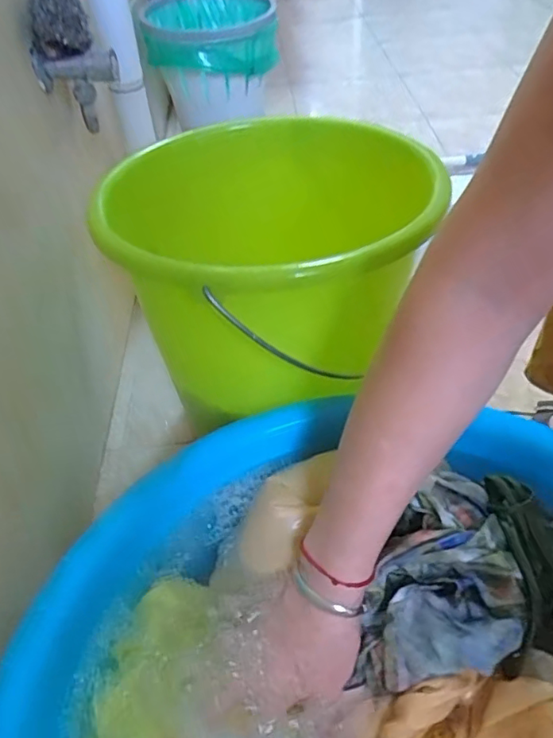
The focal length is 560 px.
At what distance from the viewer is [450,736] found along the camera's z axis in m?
0.333

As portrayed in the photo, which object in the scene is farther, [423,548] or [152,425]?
[152,425]

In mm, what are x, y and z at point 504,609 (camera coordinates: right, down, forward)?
(132, 139, 323)

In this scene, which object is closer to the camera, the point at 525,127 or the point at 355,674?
the point at 525,127

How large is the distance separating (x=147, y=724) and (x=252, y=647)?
0.271ft

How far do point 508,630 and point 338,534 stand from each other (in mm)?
112

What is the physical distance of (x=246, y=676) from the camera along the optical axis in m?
0.369

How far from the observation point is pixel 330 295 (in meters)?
0.422

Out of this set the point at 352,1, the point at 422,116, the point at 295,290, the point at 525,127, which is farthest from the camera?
the point at 352,1

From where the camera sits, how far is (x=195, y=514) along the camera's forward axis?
44.8cm

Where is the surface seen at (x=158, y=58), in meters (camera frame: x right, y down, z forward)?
(-0.208, -0.546, 0.982)

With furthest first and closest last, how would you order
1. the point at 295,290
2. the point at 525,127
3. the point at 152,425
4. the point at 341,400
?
the point at 152,425
the point at 341,400
the point at 295,290
the point at 525,127

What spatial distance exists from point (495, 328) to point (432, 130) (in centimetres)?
112.3

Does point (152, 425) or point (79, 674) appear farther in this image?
point (152, 425)

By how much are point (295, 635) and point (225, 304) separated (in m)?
0.235

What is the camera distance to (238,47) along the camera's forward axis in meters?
1.019

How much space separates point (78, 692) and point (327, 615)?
174 millimetres

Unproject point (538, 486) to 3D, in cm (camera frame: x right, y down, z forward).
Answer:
(20.4, 9.1, 43.5)

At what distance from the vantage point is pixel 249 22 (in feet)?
3.306

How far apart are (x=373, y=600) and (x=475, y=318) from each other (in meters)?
0.211

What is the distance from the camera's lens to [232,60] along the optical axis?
3.410 feet

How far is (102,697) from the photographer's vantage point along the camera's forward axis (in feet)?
1.233

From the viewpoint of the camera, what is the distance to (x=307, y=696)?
370 millimetres
